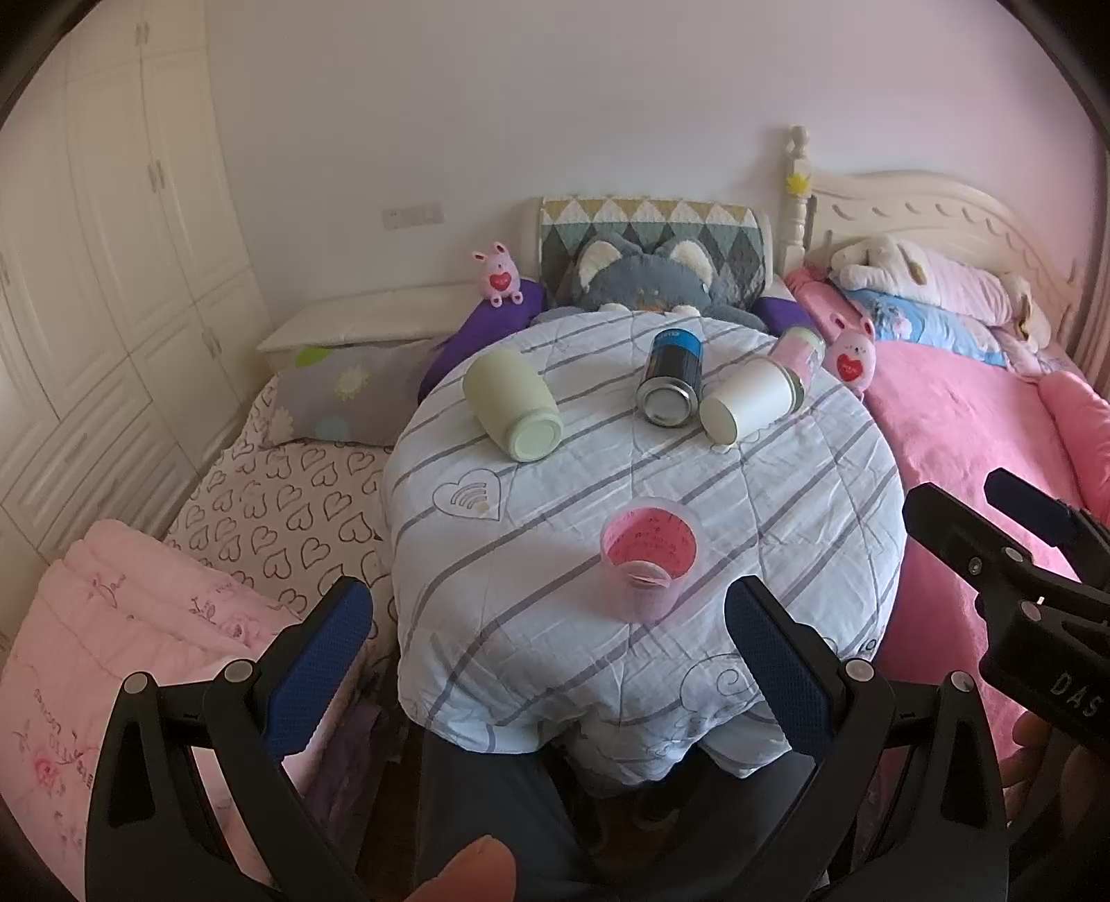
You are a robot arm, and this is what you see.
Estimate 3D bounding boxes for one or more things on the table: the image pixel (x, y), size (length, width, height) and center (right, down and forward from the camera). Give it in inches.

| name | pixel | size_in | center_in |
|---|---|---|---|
| pink plastic cup | [649, 547] | [2.6, 2.3, 2.7] | [2.4, 3.0, 10.8] |

